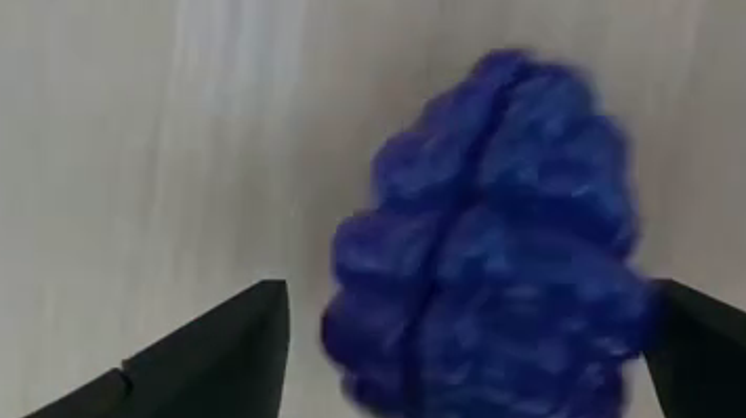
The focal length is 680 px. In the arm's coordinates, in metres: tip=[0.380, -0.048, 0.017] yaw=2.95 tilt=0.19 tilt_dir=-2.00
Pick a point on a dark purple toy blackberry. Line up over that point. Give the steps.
Dark purple toy blackberry: pixel (490, 309)
Going straight down, the gripper lands at: (471, 315)
Gap right in the image ≈ 0.001 m
Gap up in the image ≈ 0.007 m
Image right, in the arm's axes = (cos(yaw), sin(yaw)) = (cos(2.95), sin(2.95)) = (-0.982, 0.190)
Image up, in the arm's axes = (-sin(yaw), cos(yaw)) = (-0.190, -0.982)
Move = gap right × image right + gap up × image up = 0.001 × (-0.982, 0.190) + 0.007 × (-0.190, -0.982) = (-0.002, -0.007) m
Target = tip + move = (0.380, -0.048) + (-0.002, -0.007) = (0.378, -0.055) m
Length of the move = √((-0.002)² + (-0.007)²) = 0.007 m
Lined up to begin with (within 0.02 m)? 0.007 < 0.02, so yes
